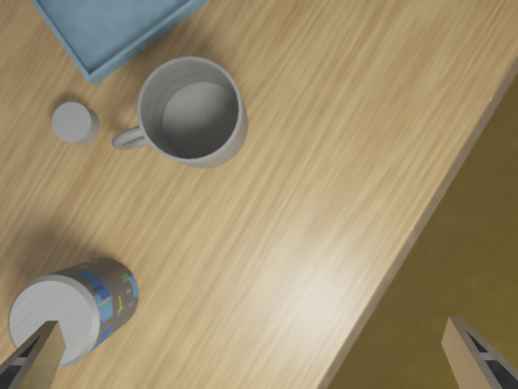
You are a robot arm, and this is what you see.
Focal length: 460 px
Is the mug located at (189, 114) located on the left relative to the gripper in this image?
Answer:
yes
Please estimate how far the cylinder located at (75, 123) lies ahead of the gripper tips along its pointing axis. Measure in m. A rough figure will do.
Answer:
Looks like 0.33 m.
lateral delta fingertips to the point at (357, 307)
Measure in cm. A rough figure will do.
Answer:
10 cm to the right, more or less.
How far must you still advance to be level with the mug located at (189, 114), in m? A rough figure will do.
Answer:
0.35 m ahead.
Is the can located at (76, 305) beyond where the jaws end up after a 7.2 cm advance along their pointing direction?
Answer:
yes
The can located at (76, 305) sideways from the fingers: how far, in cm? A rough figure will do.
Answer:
Best guess: 14 cm to the left.
